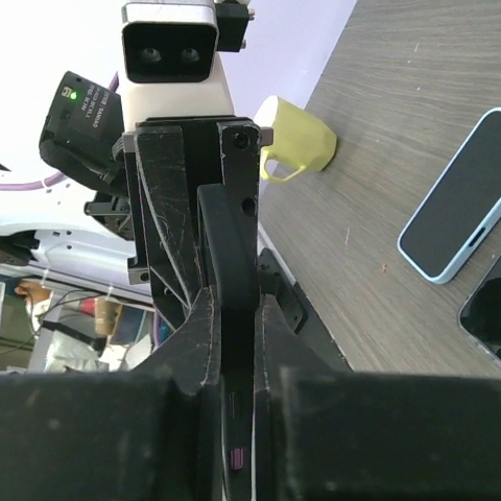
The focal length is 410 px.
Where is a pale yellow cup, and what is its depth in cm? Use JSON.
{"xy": [294, 141], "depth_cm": 55.6}
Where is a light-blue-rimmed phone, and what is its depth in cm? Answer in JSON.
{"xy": [477, 193], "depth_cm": 33.7}
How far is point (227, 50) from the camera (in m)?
0.204
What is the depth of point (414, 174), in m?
0.430
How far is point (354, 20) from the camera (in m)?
0.671
